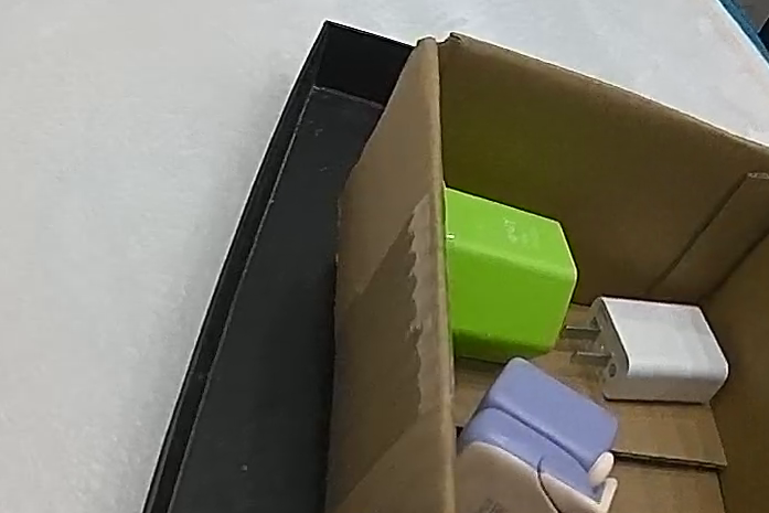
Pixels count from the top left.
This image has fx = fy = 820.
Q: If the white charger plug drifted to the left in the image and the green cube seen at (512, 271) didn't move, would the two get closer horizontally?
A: yes
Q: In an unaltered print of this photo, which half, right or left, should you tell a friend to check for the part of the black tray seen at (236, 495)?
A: left
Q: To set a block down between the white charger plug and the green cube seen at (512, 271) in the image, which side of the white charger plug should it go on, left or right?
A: left
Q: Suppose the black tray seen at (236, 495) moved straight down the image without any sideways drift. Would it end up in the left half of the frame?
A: yes
